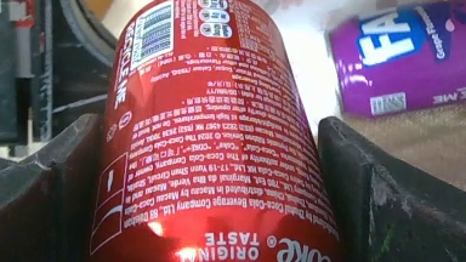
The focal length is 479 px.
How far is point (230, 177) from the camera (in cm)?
9.8
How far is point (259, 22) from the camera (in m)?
0.152
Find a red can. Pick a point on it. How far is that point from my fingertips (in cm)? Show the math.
Where the fingertips would meet: pixel (215, 124), depth ~ 15.0 cm
Red can: pixel (212, 178), depth ~ 9.8 cm
Forward = object depth - fingertip depth = 9.8 - 15.0 = -5.2 cm
Right of the fingertips ~ 0.0 cm
Down from the fingertips ~ 0.6 cm
Straight-line distance = sqrt(forward**2 + right**2 + down**2) = sqrt((-5.2)**2 + 0.0**2 + 0.6**2) = 5.2 cm
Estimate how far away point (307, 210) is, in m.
0.100
